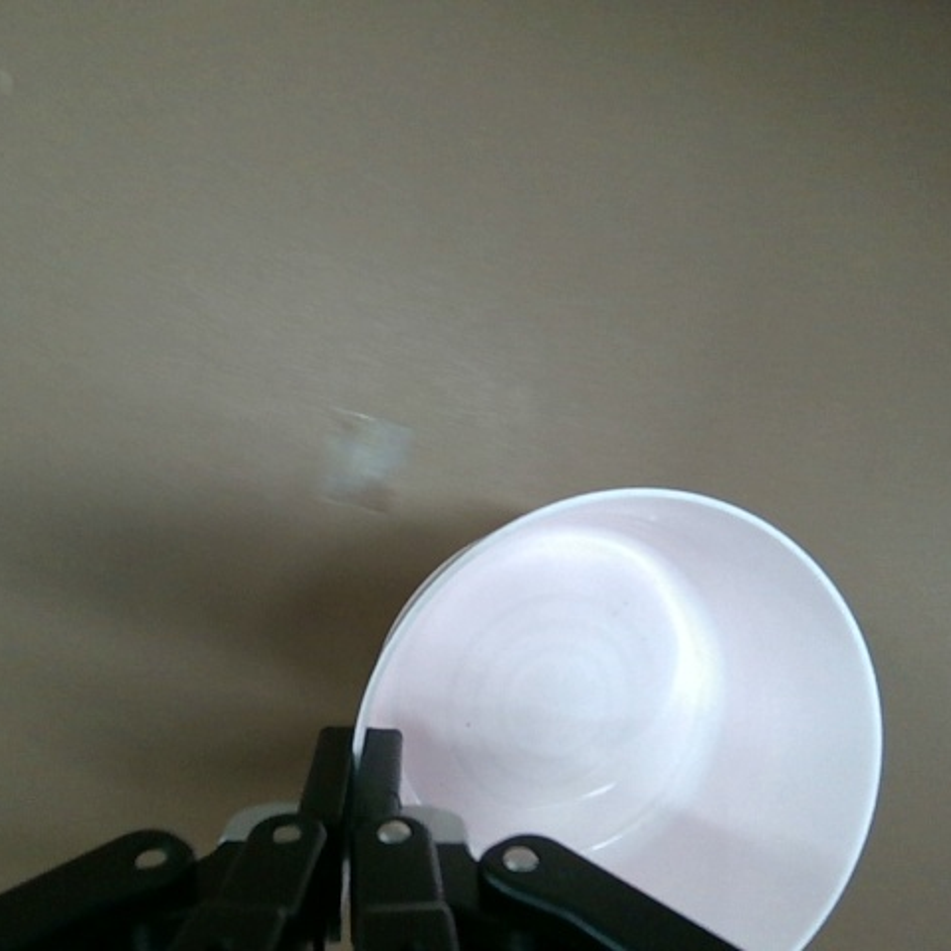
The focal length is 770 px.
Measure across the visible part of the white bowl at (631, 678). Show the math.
Real size ≈ 10.7 cm
Edge pixels: (404, 608), (878, 777)
Size in the image = √((878 − 404)² + (777 − 608)²) = 503 px
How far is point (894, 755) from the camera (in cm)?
26.8
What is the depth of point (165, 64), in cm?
23.6
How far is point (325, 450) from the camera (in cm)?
24.6
